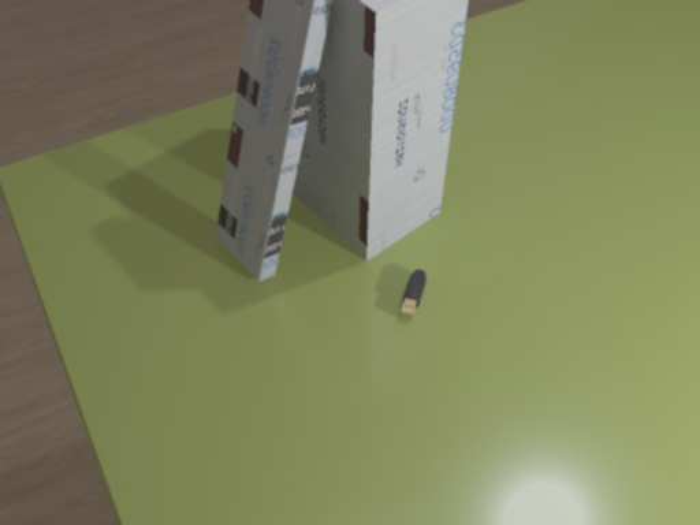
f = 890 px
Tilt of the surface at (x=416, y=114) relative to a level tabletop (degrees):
90 degrees
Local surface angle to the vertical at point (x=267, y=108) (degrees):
15 degrees
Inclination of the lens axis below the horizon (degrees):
52 degrees
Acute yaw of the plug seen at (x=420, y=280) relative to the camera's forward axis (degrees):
16 degrees
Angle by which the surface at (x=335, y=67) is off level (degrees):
90 degrees
